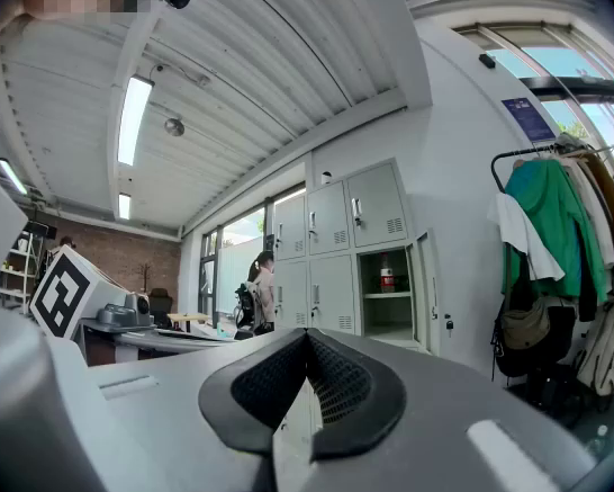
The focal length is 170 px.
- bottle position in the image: (388,277)
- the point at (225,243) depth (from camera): 298.2 centimeters
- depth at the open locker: 102.4 centimeters
